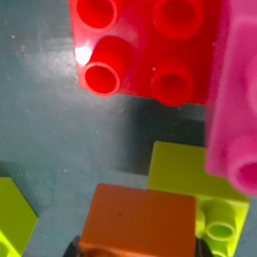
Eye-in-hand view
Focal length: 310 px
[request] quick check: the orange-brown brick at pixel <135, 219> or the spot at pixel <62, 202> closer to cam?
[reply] The orange-brown brick at pixel <135, 219>.
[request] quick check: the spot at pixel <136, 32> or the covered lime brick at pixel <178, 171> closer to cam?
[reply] The spot at pixel <136, 32>.
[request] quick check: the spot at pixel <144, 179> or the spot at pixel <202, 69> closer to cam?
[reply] The spot at pixel <202, 69>.
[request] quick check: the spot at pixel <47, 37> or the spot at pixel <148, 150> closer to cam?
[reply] The spot at pixel <47, 37>.
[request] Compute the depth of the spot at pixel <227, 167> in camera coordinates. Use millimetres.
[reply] 55 mm.
